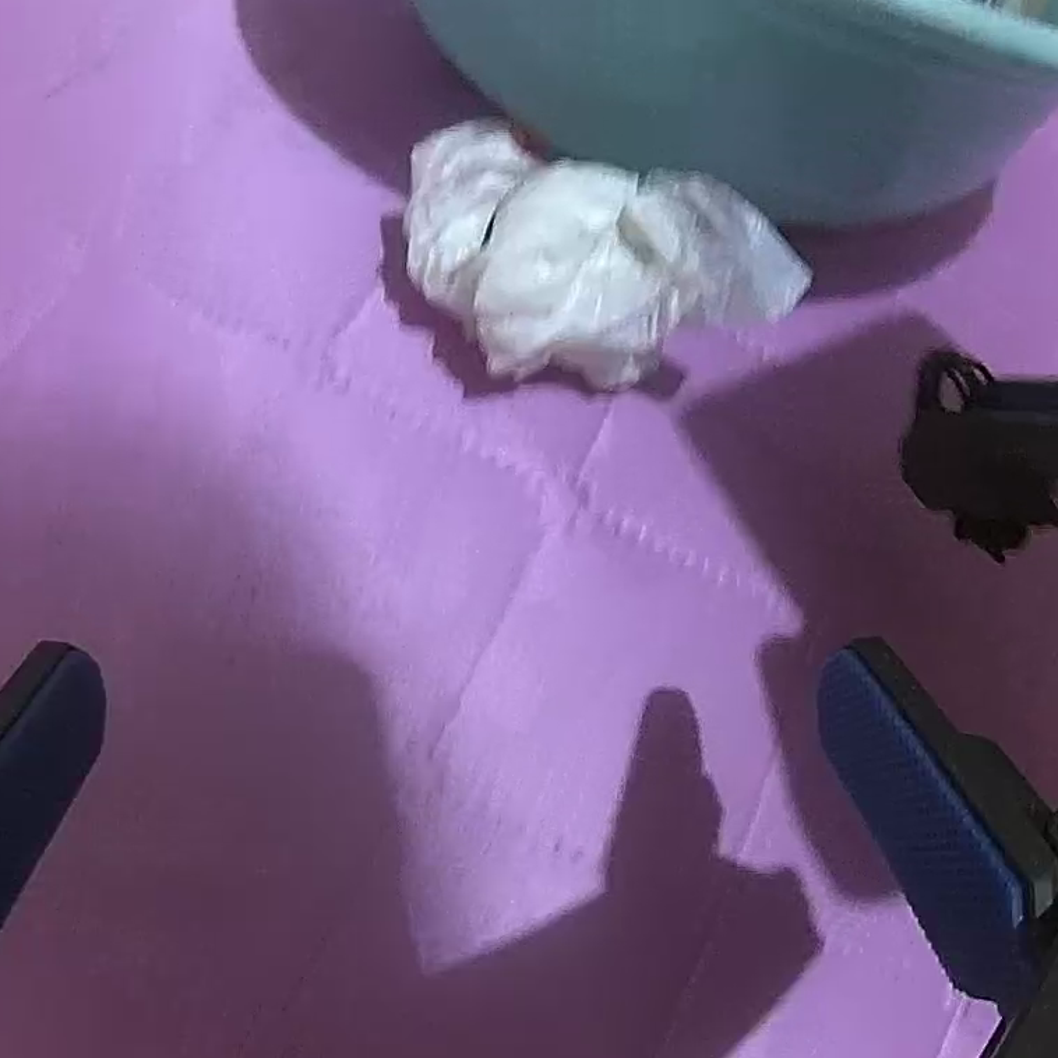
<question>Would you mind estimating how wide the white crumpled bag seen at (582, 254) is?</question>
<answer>Approx. 4.3 centimeters.</answer>
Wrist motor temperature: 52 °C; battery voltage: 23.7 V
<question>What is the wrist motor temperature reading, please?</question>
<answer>52 °C</answer>
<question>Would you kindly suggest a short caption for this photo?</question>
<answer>Gripper above a purple surface</answer>
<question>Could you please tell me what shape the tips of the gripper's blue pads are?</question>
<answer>Rounded</answer>
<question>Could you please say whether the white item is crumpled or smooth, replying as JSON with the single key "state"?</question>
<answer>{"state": "crumpled"}</answer>
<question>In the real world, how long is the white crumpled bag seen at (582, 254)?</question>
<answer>Approx. 7.7 centimeters.</answer>
